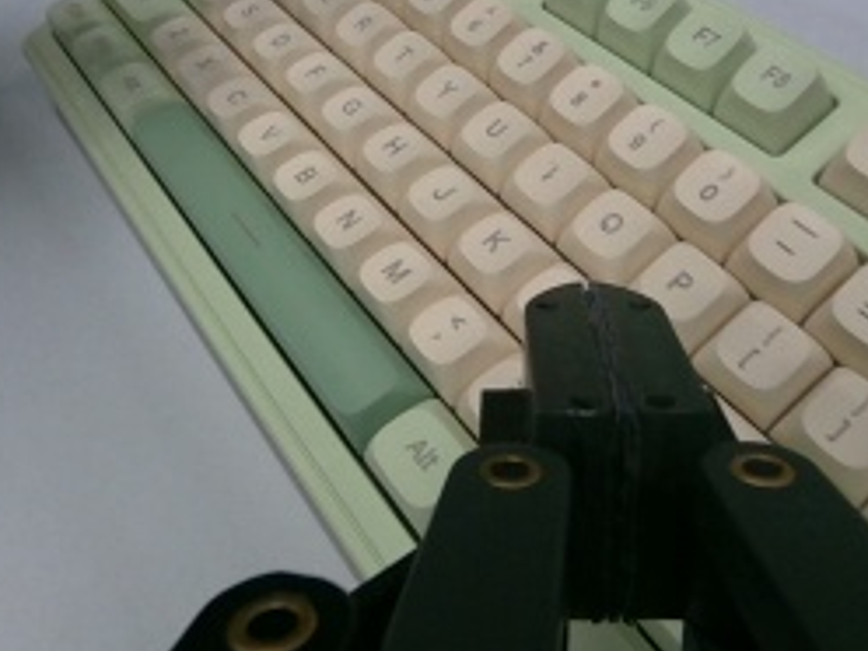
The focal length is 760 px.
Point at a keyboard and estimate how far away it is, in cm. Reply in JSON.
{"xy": [421, 113], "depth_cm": 17.9}
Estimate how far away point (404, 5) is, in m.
0.20
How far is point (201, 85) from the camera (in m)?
0.20
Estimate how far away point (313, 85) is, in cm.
18.9
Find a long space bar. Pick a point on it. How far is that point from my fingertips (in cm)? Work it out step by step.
Where the fingertips would meet: at (580, 341), depth ≈ 11.2 cm
Long space bar: at (365, 383), depth ≈ 14.3 cm
Forward = object depth − fingertip depth = 14.3 − 11.2 = 3.1 cm
Right of the fingertips ≈ -3.8 cm
Down from the fingertips ≈ 1.0 cm
Straight-line distance = √(forward² + right² + down²) = √(3.1² + (-3.8)² + 1.0²) = 5.0 cm
